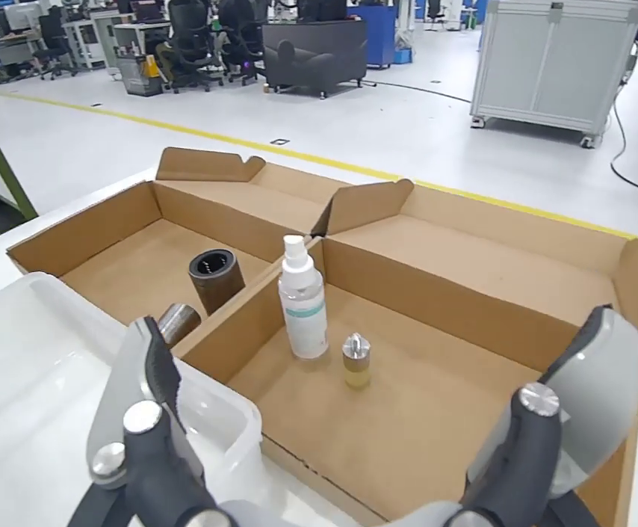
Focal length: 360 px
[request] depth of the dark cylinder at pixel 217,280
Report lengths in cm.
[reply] 38.0 centimeters from the camera.
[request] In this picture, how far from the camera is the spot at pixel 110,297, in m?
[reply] I'd say 0.471 meters.
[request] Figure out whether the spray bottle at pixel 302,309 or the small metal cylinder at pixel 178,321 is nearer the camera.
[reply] That's the spray bottle.
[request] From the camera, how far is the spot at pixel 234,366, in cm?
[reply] Looks like 35.6 centimeters.
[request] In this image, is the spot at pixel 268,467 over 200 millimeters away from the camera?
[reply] Yes.
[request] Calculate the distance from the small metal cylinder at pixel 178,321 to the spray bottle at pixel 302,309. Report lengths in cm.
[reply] I'd say 13.7 centimeters.
